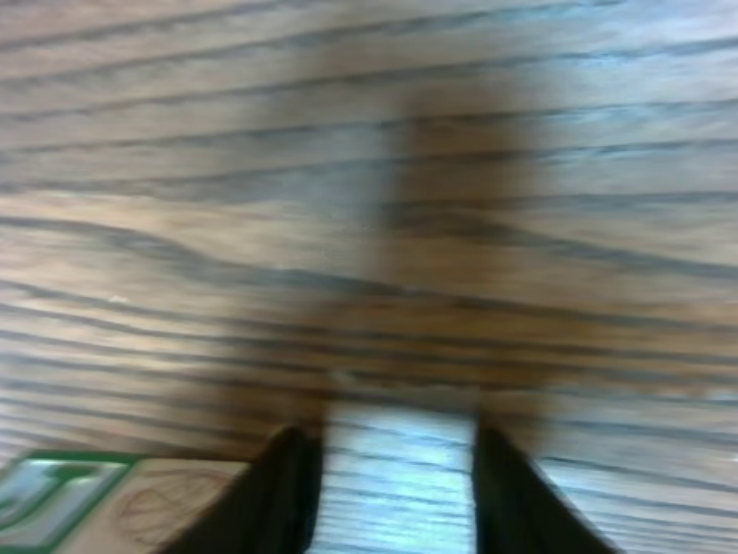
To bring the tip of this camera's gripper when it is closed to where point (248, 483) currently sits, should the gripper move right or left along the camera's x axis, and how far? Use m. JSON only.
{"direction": "left", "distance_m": 0.019}

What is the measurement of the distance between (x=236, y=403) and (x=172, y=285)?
27mm

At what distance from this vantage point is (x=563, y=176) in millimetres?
80

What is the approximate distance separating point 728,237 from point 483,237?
39mm

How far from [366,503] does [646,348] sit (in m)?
0.063

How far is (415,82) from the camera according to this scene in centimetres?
8.1

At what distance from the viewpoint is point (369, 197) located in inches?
3.42

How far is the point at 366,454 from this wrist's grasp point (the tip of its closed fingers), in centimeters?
0.6

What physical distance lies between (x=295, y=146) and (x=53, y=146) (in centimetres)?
4.7

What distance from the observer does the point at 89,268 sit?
3.93 inches

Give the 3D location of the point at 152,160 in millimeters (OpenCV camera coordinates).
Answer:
(-39, -21, 91)

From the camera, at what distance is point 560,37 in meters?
0.075

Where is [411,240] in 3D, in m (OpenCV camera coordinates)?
(0.007, -0.006, 0.088)

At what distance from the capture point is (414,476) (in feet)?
0.329

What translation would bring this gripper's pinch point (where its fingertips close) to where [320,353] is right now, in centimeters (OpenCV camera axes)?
(-1.1, -1.9, 0.1)

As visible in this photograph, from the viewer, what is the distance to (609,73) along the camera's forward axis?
2.97 inches

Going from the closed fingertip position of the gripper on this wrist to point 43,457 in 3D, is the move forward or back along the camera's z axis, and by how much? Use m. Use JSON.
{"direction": "forward", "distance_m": 0.019}

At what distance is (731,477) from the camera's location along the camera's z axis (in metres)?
0.089

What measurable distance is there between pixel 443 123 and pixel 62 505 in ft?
0.327

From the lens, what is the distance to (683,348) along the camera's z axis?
0.278 ft

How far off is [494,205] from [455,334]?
0.024 m

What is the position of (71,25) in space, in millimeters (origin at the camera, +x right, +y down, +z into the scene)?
(-52, -44, 88)

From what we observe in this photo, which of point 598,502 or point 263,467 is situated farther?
point 598,502
